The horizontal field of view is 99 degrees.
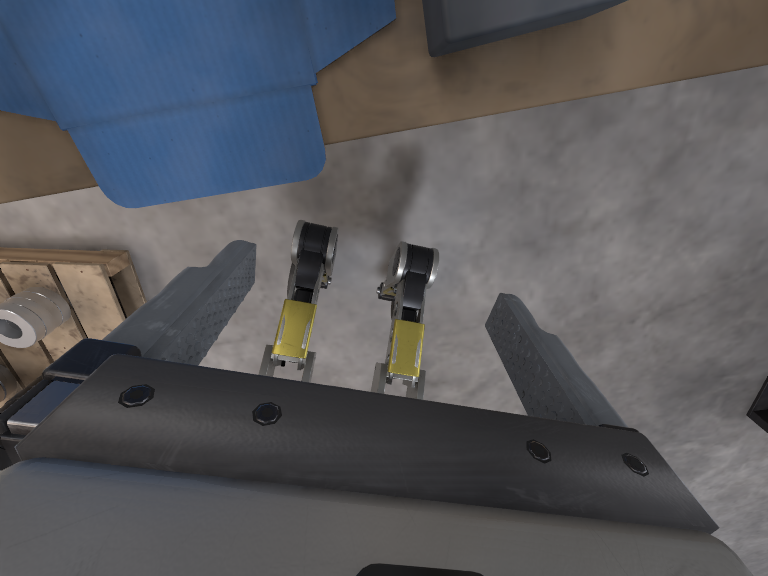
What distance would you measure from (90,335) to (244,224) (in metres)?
0.711

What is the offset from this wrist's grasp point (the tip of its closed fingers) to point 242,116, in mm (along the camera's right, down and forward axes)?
(-115, -142, 122)

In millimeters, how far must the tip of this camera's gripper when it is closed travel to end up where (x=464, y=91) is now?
211

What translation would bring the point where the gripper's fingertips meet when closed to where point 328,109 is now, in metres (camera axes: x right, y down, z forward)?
(-0.044, -0.149, 0.123)

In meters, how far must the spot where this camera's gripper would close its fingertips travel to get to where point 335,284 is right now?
1.130

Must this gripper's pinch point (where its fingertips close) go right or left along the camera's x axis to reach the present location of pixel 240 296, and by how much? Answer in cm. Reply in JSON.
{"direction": "left", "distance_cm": 5.4}

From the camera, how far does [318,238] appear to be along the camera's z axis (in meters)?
0.718

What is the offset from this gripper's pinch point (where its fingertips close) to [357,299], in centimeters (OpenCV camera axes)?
(-10.2, 4.6, 114.9)

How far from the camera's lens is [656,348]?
1451mm

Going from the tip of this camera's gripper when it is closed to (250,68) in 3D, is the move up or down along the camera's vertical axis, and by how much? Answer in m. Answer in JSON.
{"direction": "up", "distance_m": 0.172}

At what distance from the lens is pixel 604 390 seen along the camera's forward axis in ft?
5.161

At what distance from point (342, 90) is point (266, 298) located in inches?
44.36

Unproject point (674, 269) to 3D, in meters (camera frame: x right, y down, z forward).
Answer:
(1.109, -0.071, 1.260)

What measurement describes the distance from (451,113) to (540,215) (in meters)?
1.001

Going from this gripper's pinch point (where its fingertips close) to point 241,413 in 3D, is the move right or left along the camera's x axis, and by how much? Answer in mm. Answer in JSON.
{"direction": "left", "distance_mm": 22}

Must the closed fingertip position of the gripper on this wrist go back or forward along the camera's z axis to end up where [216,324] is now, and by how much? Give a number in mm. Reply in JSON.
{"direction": "back", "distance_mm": 43}

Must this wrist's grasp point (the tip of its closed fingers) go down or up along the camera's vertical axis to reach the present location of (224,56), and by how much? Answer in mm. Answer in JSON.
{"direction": "up", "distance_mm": 178}

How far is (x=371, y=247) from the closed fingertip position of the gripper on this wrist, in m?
1.053

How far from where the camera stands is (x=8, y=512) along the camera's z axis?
0.037 metres

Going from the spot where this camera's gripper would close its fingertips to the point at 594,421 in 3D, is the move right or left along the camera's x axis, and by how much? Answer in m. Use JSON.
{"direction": "right", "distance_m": 0.061}
